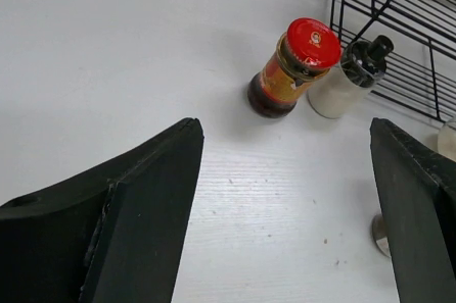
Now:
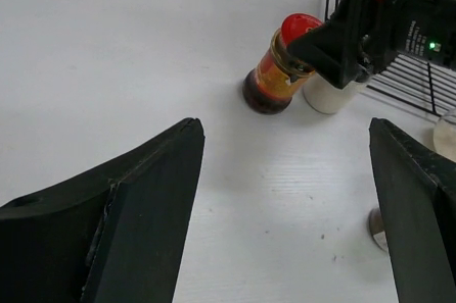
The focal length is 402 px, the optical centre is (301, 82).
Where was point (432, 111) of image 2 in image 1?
[437, 117]
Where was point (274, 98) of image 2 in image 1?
[279, 102]
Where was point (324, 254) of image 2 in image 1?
[327, 259]
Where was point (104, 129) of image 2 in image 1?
[110, 130]
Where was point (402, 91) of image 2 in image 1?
[406, 96]
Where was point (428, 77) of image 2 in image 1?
[433, 82]
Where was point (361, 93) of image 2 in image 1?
[366, 98]
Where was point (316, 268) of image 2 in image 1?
[318, 273]
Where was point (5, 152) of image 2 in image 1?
[12, 151]
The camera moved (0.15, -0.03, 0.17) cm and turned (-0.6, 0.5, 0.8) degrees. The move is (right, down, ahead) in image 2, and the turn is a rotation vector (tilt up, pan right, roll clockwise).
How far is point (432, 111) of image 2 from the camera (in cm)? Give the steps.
In image 1: (437, 117)
Lens distortion: small
With the camera's turn undone = (437, 117) rotated by (0.6, -0.5, -0.8) degrees = (433, 111)
Parallax in x = 433 - 432 = 1 px, too small to triangulate
Depth ≈ 66.8 cm
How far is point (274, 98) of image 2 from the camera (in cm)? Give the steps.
In image 1: (279, 102)
Lens distortion: small
With the camera's turn undone = (279, 102) rotated by (0.6, -0.5, -0.8) degrees = (276, 98)
Parallax in x = 276 - 274 = 2 px, too small to triangulate
Depth ≈ 47.9 cm
